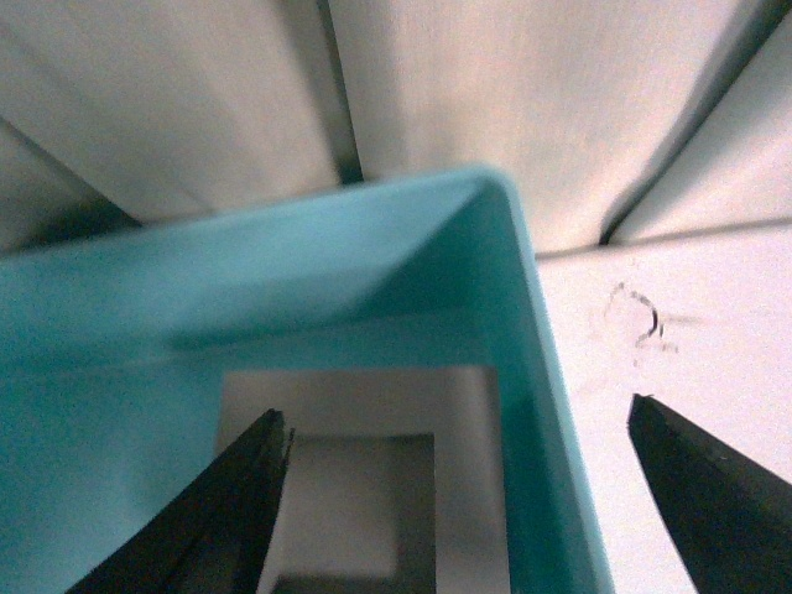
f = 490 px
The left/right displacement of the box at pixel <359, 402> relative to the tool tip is two centimetres to the left.
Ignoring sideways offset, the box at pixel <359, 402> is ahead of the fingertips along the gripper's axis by five centimetres.
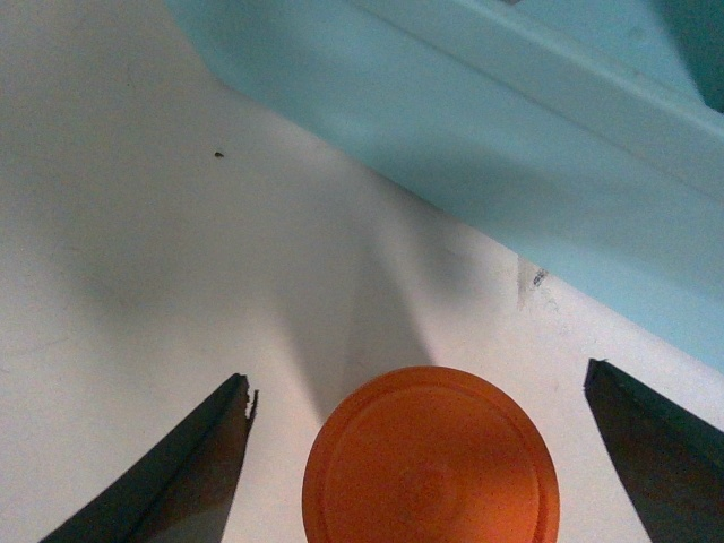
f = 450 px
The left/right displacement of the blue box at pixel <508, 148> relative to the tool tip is three centimetres to the right.
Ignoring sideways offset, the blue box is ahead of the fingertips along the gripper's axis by four centimetres.
